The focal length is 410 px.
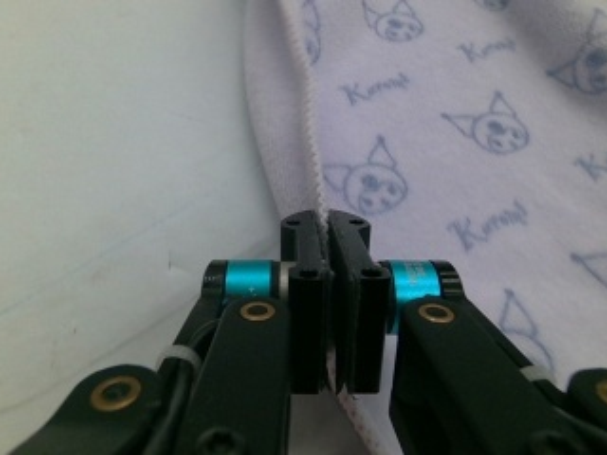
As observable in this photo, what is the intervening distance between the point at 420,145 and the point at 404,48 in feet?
0.174

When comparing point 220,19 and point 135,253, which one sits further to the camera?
point 220,19

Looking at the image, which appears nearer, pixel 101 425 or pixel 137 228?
pixel 101 425

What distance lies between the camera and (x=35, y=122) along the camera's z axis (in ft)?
0.418

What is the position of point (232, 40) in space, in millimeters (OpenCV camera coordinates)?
(-27, -72, 156)

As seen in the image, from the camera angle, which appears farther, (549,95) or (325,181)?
(549,95)

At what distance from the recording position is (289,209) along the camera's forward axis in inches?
4.26

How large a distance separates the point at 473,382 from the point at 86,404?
52mm

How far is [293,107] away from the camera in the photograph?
125 mm

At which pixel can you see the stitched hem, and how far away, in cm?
(315, 190), 10.3 cm

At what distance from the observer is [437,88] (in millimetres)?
153

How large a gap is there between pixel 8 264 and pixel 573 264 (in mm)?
150

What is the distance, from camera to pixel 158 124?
0.436 feet

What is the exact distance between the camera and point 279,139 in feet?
0.390

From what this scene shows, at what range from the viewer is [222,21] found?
161 millimetres

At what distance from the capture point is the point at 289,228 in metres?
0.091

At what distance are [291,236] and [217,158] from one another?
0.170 feet

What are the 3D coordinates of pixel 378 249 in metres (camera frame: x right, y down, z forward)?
(0.019, 0.006, 0.106)
